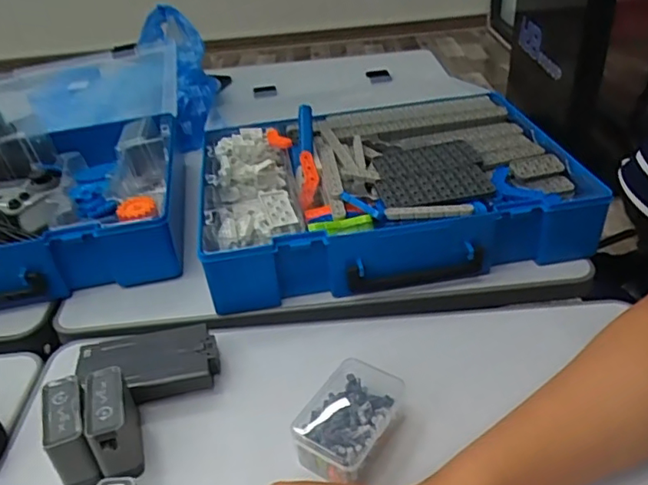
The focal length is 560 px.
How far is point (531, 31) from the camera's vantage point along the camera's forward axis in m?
1.805

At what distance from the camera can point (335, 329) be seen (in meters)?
0.473

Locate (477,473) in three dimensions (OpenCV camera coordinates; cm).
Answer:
(8.2, 12.3, 30.1)

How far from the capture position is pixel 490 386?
0.417 m

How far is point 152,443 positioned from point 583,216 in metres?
0.395

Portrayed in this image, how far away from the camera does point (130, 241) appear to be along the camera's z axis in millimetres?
505

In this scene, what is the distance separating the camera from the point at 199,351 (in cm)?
42.6

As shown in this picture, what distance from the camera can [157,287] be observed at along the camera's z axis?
0.543 metres

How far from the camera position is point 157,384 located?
41.1cm

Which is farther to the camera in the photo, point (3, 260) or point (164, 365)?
point (3, 260)

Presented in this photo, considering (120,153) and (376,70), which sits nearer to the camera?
(120,153)

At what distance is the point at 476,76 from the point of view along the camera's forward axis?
105.17 inches

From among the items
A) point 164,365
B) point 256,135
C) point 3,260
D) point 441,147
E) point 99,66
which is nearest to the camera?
point 164,365

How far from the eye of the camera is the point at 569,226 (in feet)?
1.633

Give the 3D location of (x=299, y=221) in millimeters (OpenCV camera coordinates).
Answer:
(-21, -18, 491)

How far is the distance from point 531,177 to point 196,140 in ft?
1.473

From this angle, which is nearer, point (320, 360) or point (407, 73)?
point (320, 360)

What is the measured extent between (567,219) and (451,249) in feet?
0.349

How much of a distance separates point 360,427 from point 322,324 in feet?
0.410

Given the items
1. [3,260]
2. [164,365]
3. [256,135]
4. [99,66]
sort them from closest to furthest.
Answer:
[164,365], [3,260], [256,135], [99,66]

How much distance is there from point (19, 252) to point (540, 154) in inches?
19.44

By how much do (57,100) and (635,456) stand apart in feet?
2.505

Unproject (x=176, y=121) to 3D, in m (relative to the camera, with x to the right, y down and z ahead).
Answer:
(-0.190, -0.156, 0.729)
